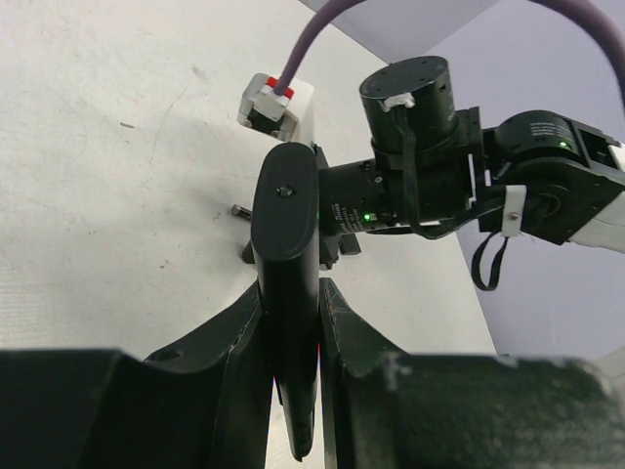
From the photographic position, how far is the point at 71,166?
29.2cm

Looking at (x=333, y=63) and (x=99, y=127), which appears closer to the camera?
(x=99, y=127)

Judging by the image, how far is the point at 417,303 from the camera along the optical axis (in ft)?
2.02

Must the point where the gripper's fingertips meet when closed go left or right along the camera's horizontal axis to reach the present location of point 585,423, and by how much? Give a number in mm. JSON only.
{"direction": "right", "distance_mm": 27}

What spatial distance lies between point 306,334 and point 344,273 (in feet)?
1.36

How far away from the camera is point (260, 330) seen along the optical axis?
0.09 meters

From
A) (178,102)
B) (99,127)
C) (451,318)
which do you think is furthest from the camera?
(451,318)

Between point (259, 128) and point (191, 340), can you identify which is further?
point (259, 128)

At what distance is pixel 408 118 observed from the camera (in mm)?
232

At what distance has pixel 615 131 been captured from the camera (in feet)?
2.30

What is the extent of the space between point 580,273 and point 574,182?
0.62m

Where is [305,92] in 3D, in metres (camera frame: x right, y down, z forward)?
(-0.004, -0.102, 0.266)

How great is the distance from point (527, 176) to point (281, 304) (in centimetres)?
21.0

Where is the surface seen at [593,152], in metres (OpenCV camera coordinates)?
(0.182, -0.055, 0.244)

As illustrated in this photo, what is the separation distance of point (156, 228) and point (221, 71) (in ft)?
0.76

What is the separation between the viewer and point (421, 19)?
0.85 meters

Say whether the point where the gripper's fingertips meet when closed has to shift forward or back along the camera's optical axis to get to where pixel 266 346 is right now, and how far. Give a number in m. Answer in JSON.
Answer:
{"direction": "back", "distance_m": 0.069}

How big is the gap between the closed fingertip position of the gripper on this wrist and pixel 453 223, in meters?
0.15

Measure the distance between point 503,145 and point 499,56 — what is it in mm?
737

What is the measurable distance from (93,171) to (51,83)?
0.254 ft

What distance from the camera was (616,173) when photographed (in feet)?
0.75

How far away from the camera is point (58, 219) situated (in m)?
0.27

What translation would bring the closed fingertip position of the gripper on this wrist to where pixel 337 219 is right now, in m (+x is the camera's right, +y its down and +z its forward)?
(0.026, -0.032, 0.150)

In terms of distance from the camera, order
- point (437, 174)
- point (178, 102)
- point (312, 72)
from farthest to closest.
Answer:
point (312, 72) → point (178, 102) → point (437, 174)

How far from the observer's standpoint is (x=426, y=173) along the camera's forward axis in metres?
0.26

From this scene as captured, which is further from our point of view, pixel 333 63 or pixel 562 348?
pixel 562 348

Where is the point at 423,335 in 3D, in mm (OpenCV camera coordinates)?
(175, 150, 594)
